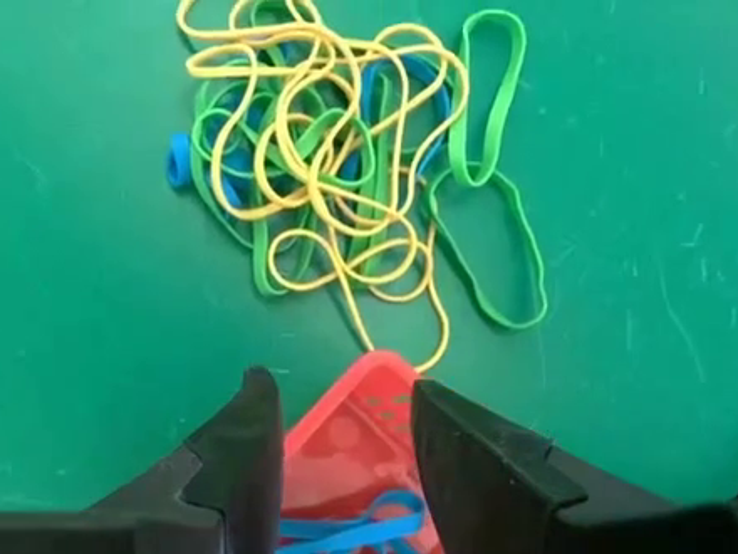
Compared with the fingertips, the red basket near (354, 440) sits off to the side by 10 mm to the right.
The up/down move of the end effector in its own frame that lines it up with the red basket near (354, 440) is 64 mm down.
